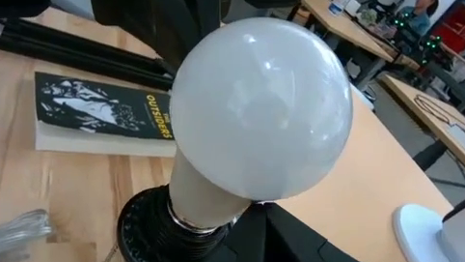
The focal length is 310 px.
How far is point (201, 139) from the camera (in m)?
0.102
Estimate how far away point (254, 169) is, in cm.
10.1
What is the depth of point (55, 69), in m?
0.473
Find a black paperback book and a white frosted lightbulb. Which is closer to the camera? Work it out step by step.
Black paperback book: pixel (99, 117), depth: about 42.1 cm
White frosted lightbulb: pixel (259, 104), depth: about 9.5 cm
Compare the depths: 9.5 < 42.1
Closer to the camera: white frosted lightbulb
